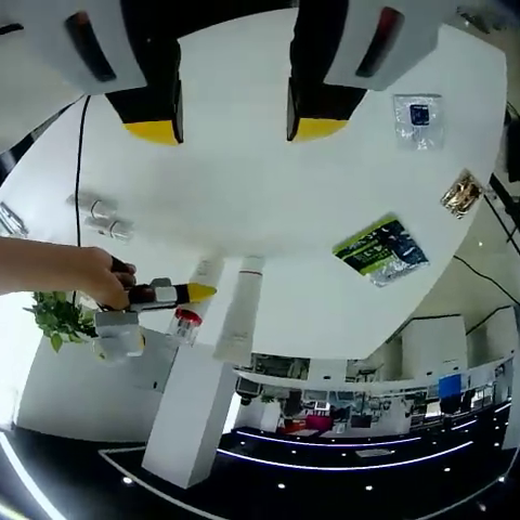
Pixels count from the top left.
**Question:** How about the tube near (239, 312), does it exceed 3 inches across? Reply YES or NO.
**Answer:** NO.

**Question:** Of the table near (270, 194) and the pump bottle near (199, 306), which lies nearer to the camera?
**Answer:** the table

